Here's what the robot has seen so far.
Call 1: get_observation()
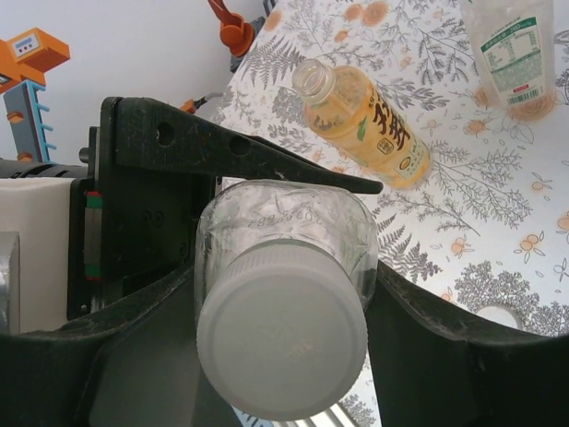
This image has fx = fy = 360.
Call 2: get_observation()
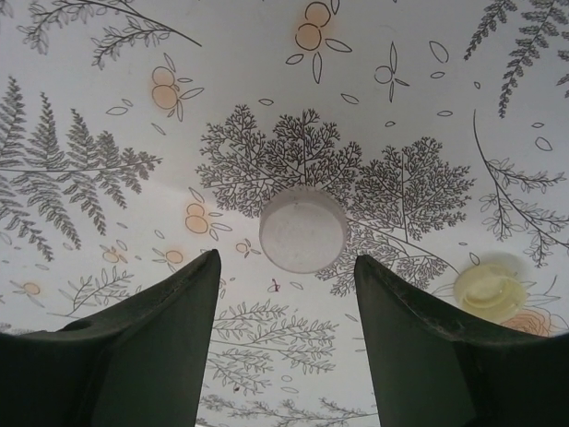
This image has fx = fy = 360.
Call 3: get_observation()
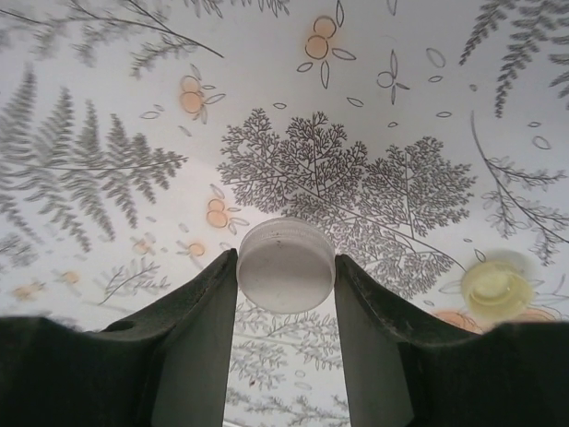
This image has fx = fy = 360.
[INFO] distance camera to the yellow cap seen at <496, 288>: 18 centimetres
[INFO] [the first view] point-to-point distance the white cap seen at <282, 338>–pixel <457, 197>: 35 centimetres
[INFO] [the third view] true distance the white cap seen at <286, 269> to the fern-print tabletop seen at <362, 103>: 8 centimetres
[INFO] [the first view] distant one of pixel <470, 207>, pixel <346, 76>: pixel <470, 207>
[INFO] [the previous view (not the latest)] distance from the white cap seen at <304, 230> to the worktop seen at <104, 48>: 11 centimetres
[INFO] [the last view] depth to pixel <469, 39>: 14 centimetres
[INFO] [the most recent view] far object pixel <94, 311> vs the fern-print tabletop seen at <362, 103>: pixel <94, 311>
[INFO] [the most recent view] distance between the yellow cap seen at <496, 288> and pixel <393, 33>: 13 centimetres
